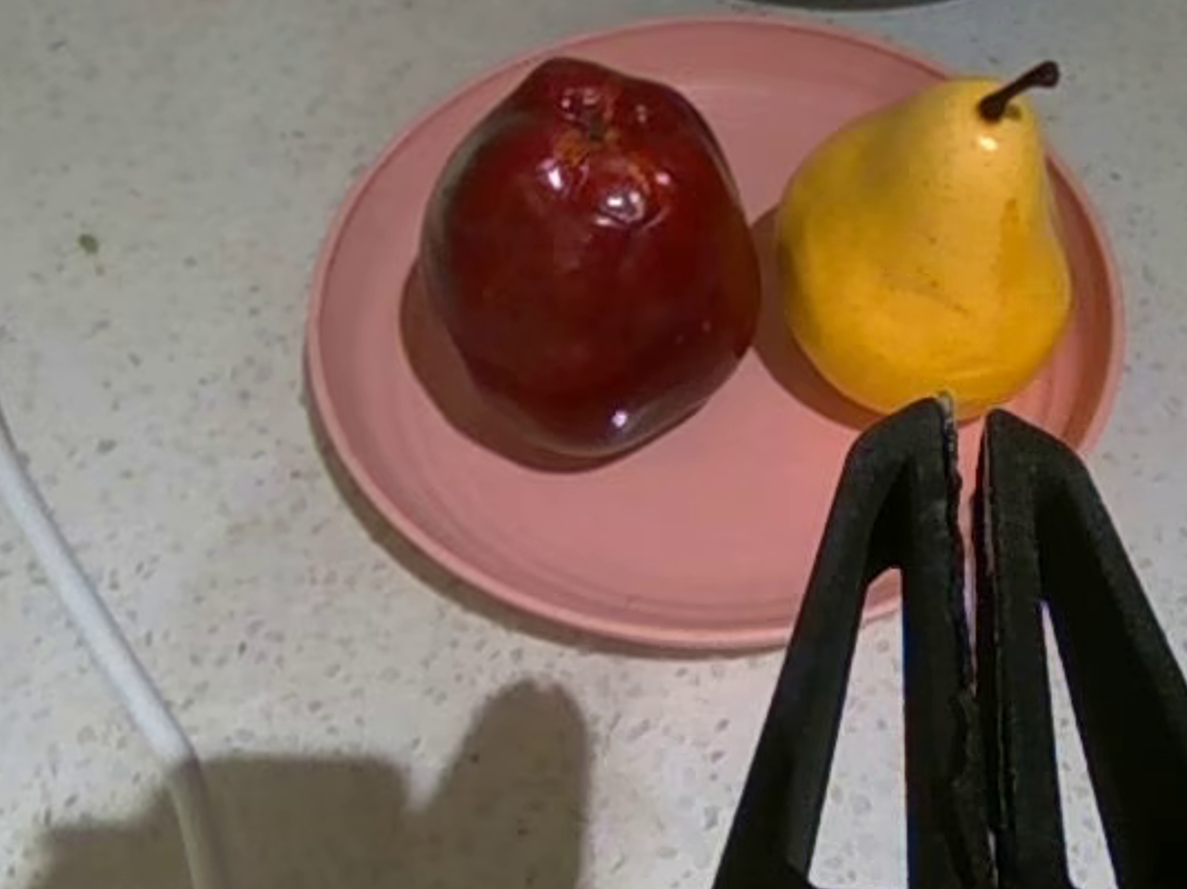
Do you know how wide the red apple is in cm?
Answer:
approx. 7.4 cm
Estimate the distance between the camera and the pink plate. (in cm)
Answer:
approx. 33.2 cm
